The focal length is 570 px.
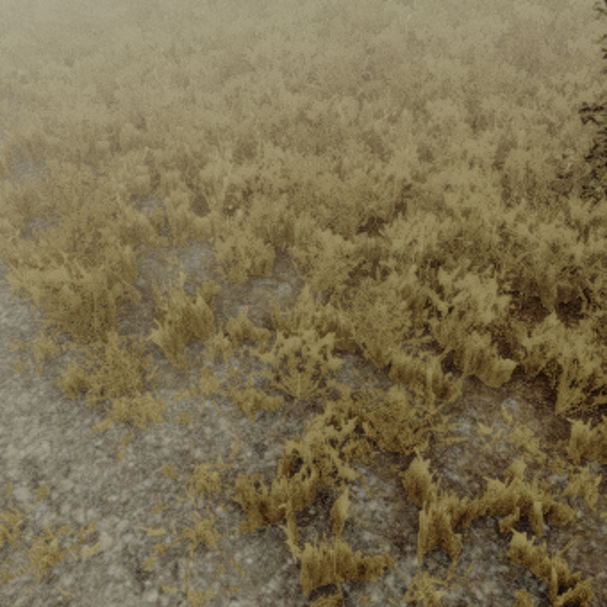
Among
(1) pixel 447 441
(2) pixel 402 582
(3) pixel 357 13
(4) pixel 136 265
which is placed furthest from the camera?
(3) pixel 357 13

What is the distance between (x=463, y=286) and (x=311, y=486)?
6.25ft

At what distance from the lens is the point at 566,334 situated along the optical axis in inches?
164

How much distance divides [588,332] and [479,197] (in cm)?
141

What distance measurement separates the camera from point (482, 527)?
3.23 m

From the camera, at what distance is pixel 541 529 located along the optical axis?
313 cm

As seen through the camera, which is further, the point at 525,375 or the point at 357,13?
the point at 357,13

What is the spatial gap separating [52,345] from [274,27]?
728cm

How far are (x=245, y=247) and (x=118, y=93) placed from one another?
4.27 meters

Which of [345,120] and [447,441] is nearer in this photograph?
[447,441]

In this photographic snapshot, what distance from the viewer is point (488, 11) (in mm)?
9414

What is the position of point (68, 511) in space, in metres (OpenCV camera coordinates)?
(-1.41, 1.25, 3.34)

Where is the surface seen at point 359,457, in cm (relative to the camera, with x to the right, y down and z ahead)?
(34, 95, 355)

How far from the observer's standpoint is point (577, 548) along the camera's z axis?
3.13 metres

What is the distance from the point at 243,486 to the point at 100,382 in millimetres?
1334

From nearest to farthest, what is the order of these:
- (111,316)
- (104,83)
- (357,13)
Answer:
1. (111,316)
2. (104,83)
3. (357,13)

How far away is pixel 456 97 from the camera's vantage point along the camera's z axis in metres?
7.04

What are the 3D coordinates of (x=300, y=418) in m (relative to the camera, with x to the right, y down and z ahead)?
(-0.03, 0.77, 3.80)

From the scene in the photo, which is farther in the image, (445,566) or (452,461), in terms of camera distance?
(452,461)

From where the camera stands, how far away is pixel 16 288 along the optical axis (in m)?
4.02

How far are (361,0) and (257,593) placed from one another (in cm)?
907

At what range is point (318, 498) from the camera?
337 cm

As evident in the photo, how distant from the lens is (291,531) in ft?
9.89
